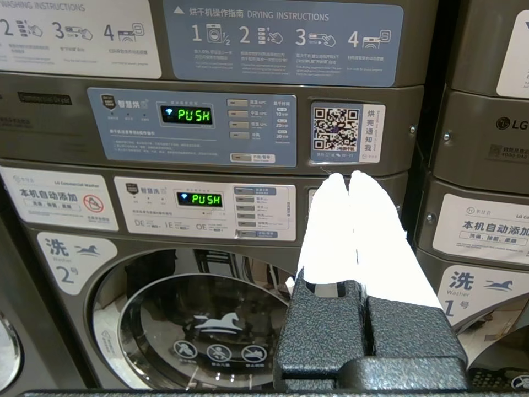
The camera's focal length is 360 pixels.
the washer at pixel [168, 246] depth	23.7 inches
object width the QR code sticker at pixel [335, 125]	2.5 inches
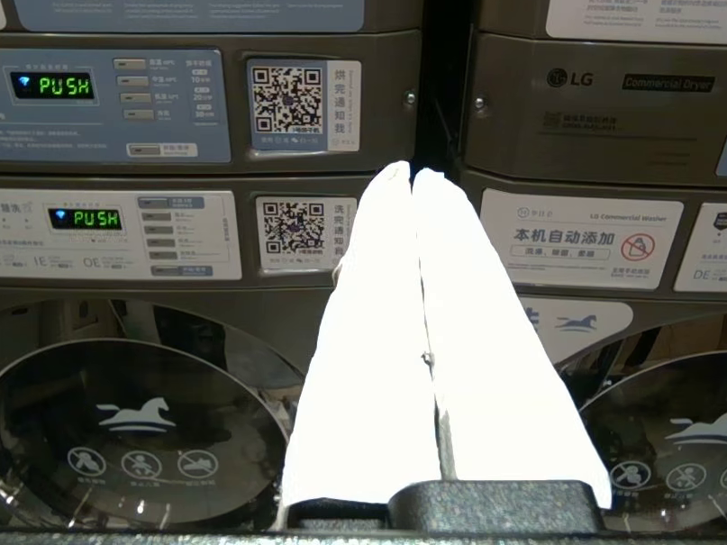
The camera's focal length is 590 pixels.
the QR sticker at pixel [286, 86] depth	20.8 inches
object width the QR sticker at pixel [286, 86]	2.5 inches
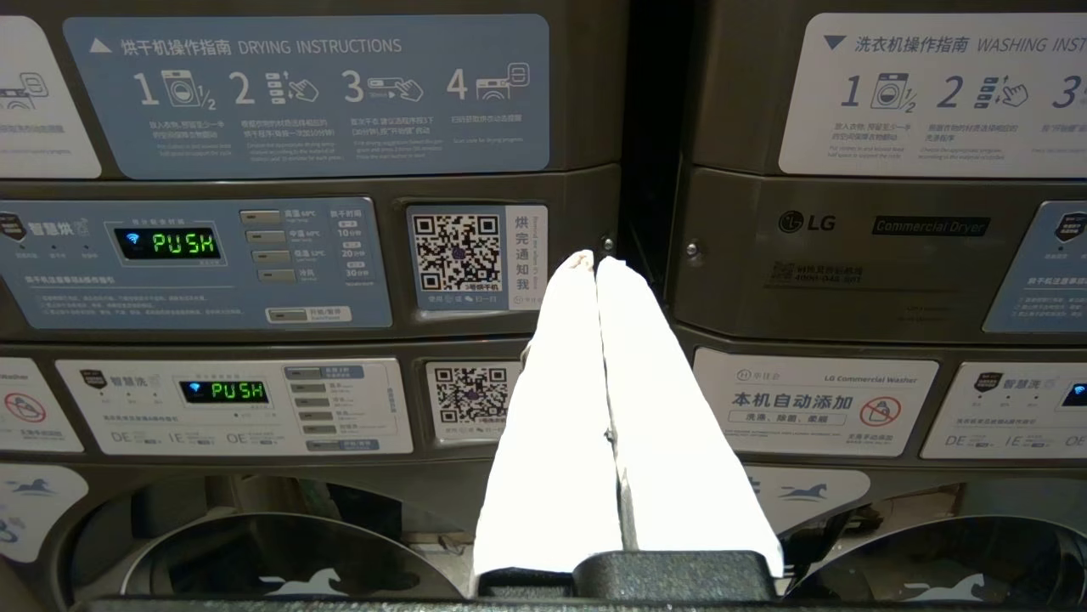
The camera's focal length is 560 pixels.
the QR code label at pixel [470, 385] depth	18.8 inches
